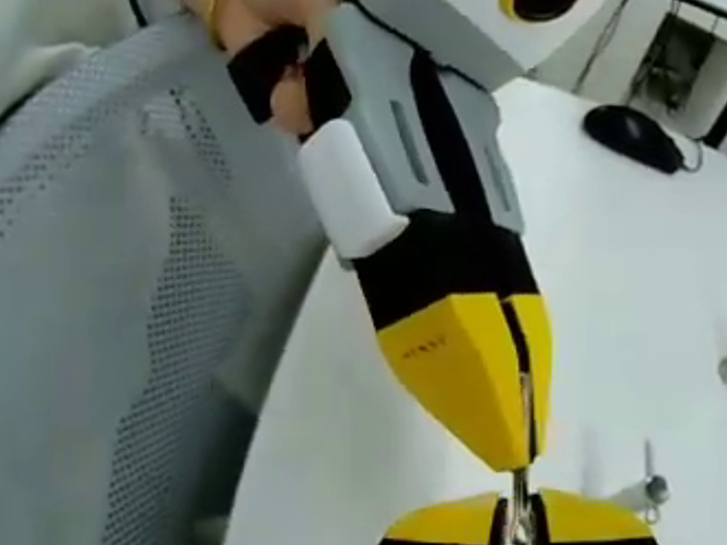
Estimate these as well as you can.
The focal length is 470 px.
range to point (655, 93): 2041 mm
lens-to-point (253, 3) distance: 150 mm
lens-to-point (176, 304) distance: 237 mm
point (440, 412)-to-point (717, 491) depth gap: 81 mm
